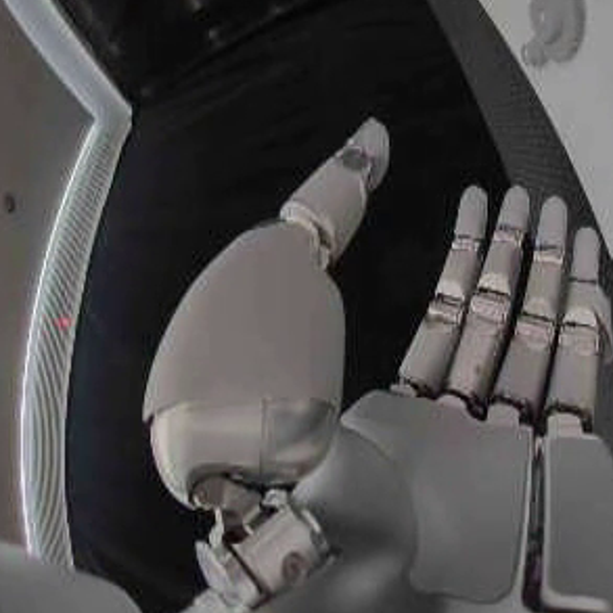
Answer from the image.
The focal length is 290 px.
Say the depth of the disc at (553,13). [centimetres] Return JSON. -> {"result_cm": 9.6}
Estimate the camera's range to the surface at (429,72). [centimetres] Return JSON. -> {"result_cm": 90.3}
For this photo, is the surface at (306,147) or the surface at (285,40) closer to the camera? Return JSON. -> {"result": "surface at (306,147)"}
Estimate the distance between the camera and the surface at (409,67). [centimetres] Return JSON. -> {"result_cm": 94.7}
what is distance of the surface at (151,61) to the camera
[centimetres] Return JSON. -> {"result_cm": 150.6}
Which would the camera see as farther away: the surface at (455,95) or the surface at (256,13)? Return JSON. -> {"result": "surface at (256,13)"}
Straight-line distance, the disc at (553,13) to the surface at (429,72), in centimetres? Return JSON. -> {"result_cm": 105.4}
